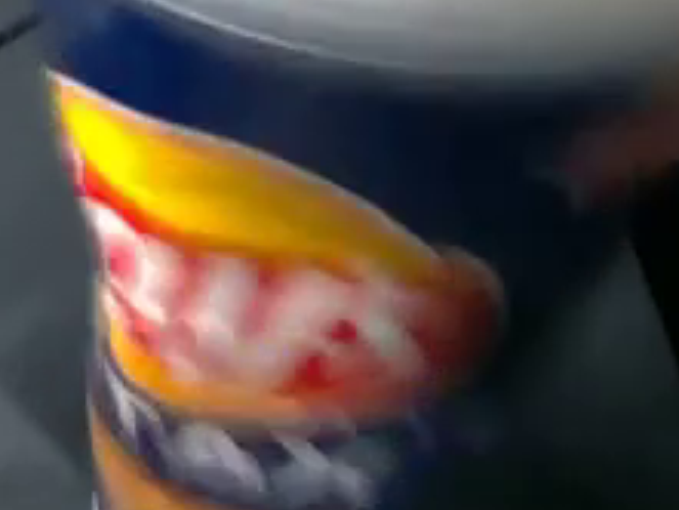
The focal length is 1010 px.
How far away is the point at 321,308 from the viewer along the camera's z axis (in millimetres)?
80

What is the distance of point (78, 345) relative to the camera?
258 millimetres

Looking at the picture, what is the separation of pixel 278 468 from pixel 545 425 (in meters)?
0.169

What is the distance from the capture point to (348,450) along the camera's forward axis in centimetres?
10.7

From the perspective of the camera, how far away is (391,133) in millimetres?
62

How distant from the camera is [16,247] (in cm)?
27.2

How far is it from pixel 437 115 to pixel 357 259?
1.6 centimetres

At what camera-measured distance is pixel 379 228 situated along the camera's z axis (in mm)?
71

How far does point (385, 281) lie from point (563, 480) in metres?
0.200

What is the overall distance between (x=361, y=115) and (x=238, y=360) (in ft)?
0.115

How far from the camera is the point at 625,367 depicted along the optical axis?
0.282m

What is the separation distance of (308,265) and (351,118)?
0.017 m

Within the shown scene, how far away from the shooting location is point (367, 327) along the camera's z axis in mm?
82

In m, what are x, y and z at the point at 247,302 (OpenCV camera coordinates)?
(-0.008, 0.004, 0.081)

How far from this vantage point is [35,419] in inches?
9.72

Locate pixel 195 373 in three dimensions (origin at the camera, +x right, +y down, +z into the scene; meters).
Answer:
(-0.014, 0.011, 0.094)

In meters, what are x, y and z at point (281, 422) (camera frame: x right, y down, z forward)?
(-0.006, 0.016, 0.100)
